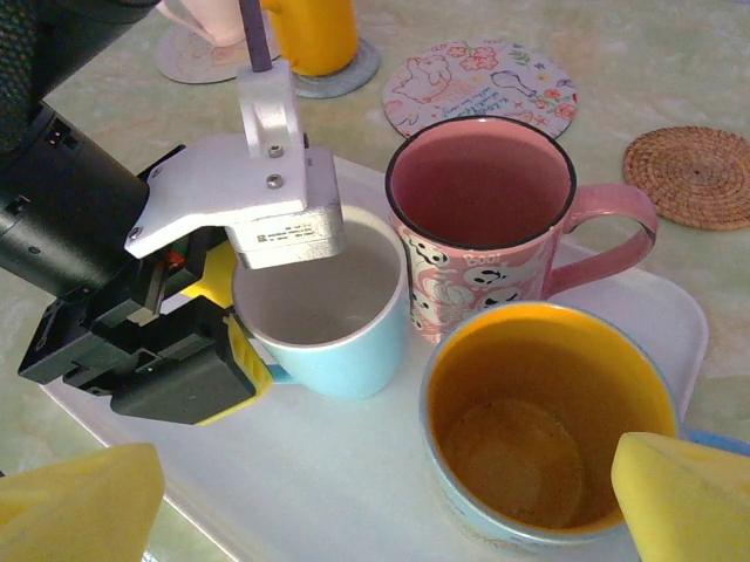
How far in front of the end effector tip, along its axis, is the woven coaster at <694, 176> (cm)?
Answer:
Approx. 27.5 cm.
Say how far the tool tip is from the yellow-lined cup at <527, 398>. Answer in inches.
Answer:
Distance is 7.2 in.
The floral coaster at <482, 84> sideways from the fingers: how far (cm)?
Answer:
My estimate is 9.8 cm right.
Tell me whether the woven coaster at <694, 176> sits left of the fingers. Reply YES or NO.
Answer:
NO
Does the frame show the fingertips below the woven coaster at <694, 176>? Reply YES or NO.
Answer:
YES.
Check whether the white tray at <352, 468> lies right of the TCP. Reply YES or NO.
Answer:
NO
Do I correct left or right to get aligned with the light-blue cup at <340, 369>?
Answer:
Left, judging by the image.
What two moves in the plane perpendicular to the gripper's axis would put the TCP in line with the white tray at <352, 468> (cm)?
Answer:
To line the gripper up with the white tray at <352, 468> in its own frame, it should move 1.7 cm left and 13.6 cm down.
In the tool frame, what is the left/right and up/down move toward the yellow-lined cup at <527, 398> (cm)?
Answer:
Move the gripper 8.1 cm right and 9.3 cm down.
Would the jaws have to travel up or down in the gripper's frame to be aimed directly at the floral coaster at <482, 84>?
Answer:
To aim directly at the floral coaster at <482, 84>, the end effector must shift, in its own frame, up.
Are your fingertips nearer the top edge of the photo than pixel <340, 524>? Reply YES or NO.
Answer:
YES.
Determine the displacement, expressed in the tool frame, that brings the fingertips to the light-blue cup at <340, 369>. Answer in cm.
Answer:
In the end effector's own frame, reaching the light-blue cup at <340, 369> takes a move of 2.0 cm left, 5.7 cm down and 11.0 cm forward.
